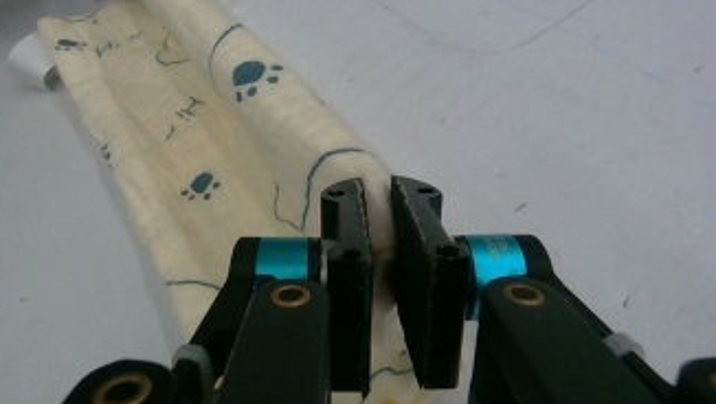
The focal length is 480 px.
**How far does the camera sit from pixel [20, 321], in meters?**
Approximately 0.18 m

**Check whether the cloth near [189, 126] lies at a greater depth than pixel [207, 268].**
Yes

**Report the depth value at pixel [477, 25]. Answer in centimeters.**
Approximately 22 cm

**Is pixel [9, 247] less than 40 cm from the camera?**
Yes

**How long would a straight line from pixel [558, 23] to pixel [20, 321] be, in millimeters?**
Approximately 256 mm

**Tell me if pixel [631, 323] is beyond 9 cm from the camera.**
Yes

